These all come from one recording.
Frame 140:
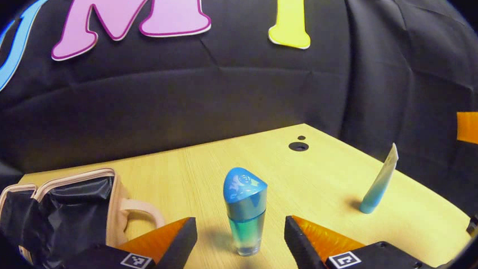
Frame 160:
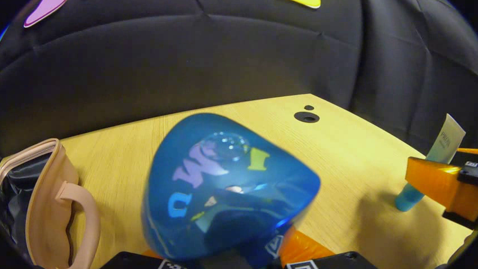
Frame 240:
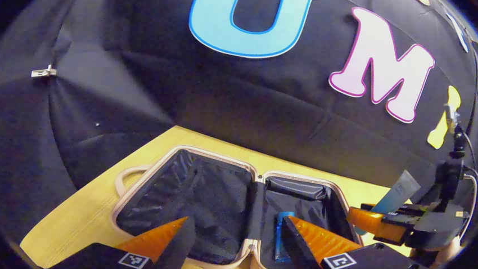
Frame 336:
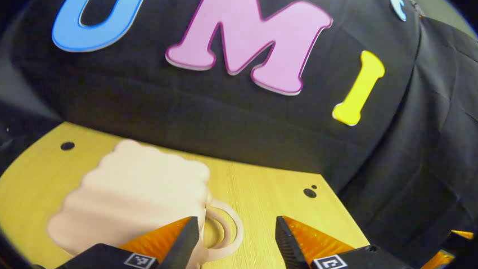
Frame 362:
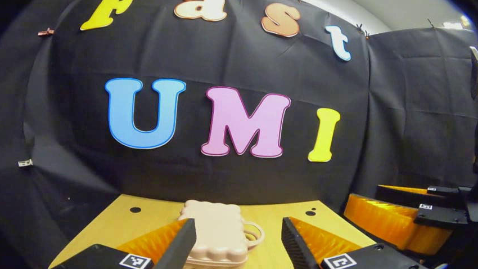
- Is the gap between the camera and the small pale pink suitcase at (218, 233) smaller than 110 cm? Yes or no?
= yes
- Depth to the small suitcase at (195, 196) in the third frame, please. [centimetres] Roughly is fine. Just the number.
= 33
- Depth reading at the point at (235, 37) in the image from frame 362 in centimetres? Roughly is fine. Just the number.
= 66
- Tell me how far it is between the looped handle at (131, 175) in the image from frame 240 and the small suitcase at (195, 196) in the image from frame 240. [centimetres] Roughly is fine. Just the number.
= 19
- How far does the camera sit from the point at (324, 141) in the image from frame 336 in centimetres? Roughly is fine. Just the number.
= 56
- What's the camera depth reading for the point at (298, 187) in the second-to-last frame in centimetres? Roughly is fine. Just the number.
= 58
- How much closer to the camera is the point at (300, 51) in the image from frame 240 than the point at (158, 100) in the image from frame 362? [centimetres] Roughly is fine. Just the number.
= 24
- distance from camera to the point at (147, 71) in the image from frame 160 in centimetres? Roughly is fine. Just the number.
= 28
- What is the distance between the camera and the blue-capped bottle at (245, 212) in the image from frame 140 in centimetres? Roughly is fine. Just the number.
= 12
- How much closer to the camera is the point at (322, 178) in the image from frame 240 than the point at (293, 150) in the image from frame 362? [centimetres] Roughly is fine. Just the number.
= 20
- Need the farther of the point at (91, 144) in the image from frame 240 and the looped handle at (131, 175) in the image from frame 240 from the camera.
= point at (91, 144) in the image from frame 240
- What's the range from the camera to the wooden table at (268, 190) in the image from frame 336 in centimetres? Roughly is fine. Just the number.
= 53
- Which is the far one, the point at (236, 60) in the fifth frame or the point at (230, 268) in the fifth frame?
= point at (236, 60) in the fifth frame
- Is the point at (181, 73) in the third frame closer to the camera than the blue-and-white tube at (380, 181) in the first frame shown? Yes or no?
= no
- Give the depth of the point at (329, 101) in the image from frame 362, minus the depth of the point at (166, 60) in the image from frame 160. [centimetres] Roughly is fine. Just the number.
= 49
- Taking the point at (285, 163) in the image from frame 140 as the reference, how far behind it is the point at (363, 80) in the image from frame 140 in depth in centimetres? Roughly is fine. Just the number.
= 14
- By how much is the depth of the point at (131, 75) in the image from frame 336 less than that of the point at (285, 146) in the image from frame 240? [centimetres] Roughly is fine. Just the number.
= 22
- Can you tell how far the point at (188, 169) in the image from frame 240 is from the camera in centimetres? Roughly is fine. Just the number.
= 39
